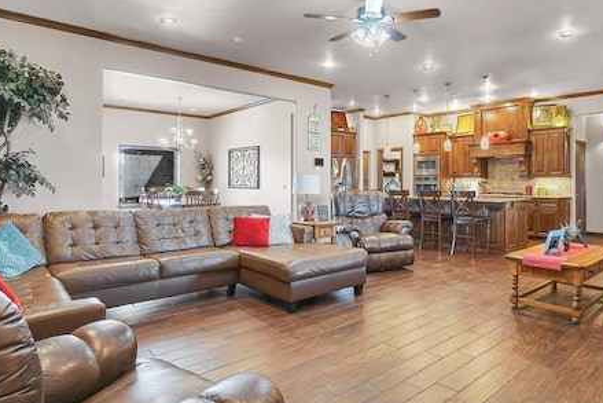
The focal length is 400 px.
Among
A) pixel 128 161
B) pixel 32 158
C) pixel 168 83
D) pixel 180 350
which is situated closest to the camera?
pixel 180 350

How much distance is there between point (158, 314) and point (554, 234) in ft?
12.2

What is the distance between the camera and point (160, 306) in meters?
4.09

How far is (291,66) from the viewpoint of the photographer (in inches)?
232

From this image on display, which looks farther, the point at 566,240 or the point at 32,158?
the point at 32,158

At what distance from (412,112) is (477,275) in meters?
5.75

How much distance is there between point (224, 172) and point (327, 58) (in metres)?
5.13

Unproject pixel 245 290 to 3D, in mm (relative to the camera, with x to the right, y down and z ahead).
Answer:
(-600, 972, 4531)

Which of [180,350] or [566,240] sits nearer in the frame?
[180,350]

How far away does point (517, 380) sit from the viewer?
2402 millimetres

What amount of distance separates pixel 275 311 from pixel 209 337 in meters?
0.74

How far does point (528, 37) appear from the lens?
4392mm

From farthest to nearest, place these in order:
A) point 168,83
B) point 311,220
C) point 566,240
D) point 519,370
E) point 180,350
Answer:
point 168,83
point 311,220
point 566,240
point 180,350
point 519,370

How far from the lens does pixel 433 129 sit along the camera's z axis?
9838mm

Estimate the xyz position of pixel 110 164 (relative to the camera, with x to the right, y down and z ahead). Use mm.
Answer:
(-4287, -872, 9443)

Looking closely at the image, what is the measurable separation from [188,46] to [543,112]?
22.4 feet

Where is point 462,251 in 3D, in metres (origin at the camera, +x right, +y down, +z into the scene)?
(2.79, 0.84, 6.70)

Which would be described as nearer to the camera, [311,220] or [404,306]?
[404,306]

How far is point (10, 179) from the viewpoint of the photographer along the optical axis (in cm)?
382

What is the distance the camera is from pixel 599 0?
3382mm

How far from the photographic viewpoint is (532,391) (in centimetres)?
227

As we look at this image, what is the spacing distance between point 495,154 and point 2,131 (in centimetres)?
807

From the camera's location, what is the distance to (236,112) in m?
9.27
